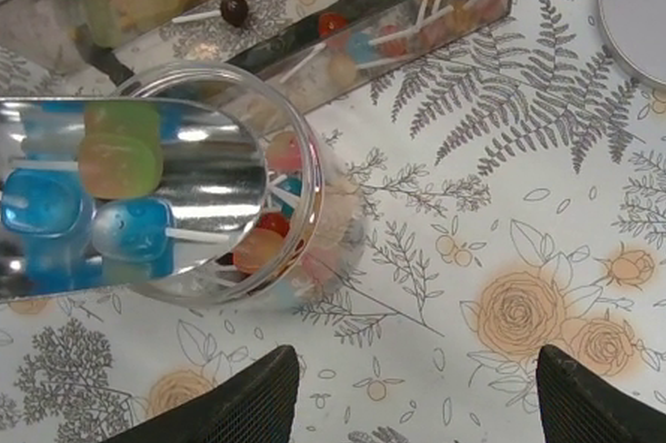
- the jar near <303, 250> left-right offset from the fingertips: 4cm left
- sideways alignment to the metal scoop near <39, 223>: 11cm left
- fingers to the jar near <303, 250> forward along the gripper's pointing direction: 5cm
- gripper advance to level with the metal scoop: 4cm
